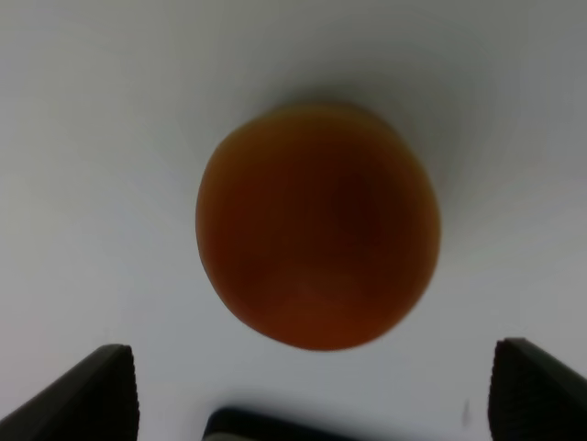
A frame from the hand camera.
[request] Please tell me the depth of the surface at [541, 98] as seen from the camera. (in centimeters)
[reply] 15.4
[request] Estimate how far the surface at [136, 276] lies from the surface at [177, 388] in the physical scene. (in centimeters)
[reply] 4.6
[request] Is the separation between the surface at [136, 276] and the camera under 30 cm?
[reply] yep
